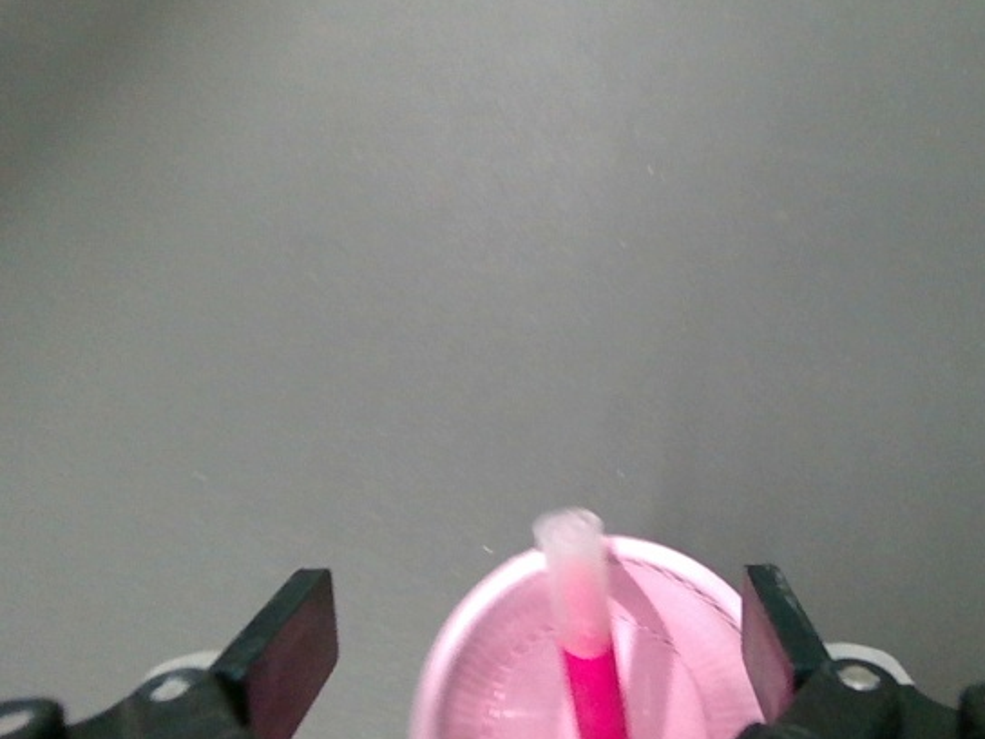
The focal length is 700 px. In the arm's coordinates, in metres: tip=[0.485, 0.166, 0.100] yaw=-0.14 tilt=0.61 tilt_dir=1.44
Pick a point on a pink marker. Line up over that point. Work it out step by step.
Pink marker: at (569, 535)
Going straight down, the gripper lands at: (549, 633)
Error right in the image ≈ 0.007 m
Error up in the image ≈ 0.020 m
Image right, in the arm's axes = (cos(yaw), sin(yaw)) = (cos(-0.14), sin(-0.14)) = (0.990, -0.140)
Image up, in the arm's axes = (-sin(yaw), cos(yaw)) = (0.140, 0.990)
Move = error right · image right + error up · image up = 0.007 · (0.990, -0.140) + 0.020 · (0.140, 0.990) = (0.010, 0.019) m
Target = tip + move = (0.485, 0.166) + (0.010, 0.019) = (0.495, 0.185) m
Distance to move = √(0.010² + 0.019²) = 0.021 m
Lined up before moving (within 0.02 m)? 0.021 ≥ 0.02, so no
